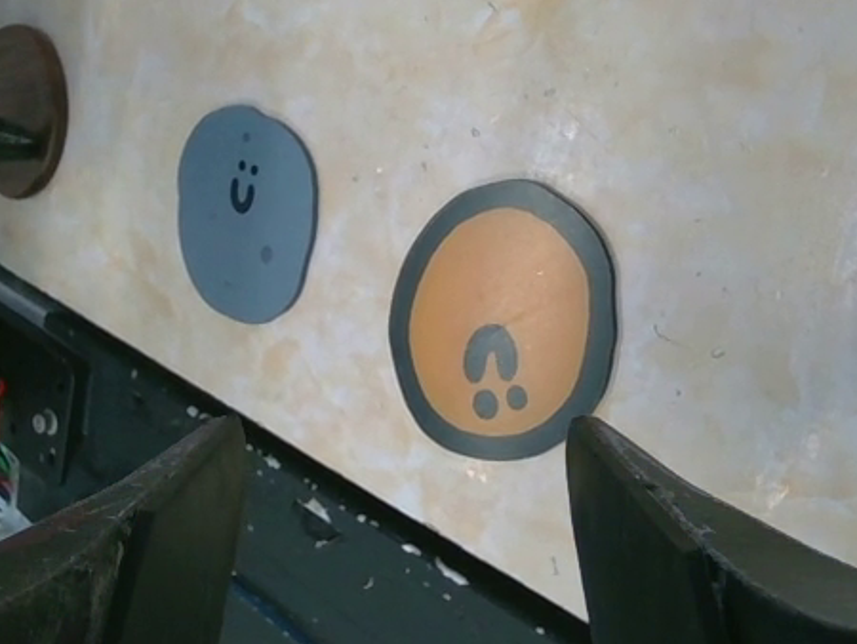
> By how much, and which way, is the black-and-yellow coaster at pixel (501, 322) off to the side of the gripper?
right: 1.1 inches
> By how much, and which way, is the dark wooden coaster at pixel (19, 82) off to the side of the gripper?
left: 8.2 inches
> Along the viewing direction, how far away is the black-and-yellow coaster at pixel (501, 322)?
about 10.3 inches
> Along the approach axis only, how far from the fingertips to the dark wooden coaster at pixel (19, 82)?
about 11.4 inches
